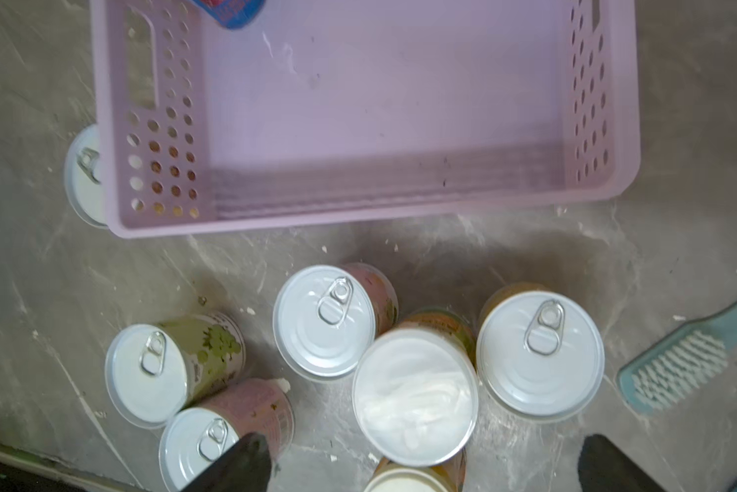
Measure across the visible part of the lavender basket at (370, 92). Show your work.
Real size ~ 34.9 cm
Opposite edges: (97, 101), (637, 77)
Size in pixels = sqrt((637 - 97)**2 + (101 - 77)**2) = 541 px
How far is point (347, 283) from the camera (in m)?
0.230
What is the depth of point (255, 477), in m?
0.092
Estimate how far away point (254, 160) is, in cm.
30.5
